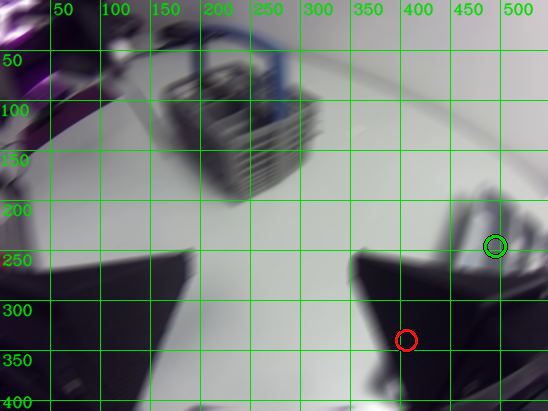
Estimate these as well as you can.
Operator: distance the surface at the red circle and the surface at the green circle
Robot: 0.409 m
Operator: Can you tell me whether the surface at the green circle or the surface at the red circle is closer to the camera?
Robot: the surface at the red circle
